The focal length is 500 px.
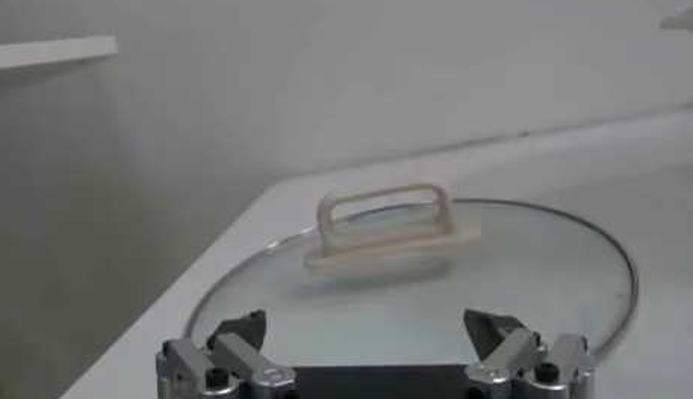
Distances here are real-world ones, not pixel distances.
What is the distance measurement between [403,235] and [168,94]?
51.2 cm

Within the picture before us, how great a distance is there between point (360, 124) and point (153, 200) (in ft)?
1.131

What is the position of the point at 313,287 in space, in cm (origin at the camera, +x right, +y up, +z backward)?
(-2.3, -6.3, -35.4)

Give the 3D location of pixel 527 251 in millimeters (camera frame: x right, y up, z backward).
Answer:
(123, -36, -340)

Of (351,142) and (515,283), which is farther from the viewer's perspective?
(351,142)

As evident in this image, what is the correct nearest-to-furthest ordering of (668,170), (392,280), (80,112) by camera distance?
(392,280), (668,170), (80,112)

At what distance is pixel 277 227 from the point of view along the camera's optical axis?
50.9cm

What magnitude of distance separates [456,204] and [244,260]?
19.5 cm

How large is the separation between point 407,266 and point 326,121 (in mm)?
374

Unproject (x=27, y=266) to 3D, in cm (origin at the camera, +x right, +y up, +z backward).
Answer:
(-54.9, -11.6, -84.2)

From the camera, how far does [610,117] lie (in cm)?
63.0

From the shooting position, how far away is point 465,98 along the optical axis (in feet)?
2.133

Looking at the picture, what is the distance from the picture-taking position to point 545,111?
2.098 feet

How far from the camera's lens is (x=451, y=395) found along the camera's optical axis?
0.150 metres

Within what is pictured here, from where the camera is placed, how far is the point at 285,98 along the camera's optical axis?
26.94 inches

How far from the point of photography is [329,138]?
693 millimetres

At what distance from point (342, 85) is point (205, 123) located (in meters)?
0.208

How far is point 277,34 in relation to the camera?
2.157 ft

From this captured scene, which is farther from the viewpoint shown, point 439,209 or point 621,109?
point 621,109

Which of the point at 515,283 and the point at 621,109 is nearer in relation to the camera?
the point at 515,283

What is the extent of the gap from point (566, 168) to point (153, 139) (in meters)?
0.561

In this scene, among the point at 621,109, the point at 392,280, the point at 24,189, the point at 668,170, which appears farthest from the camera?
the point at 24,189

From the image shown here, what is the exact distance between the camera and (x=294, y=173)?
28.23 inches
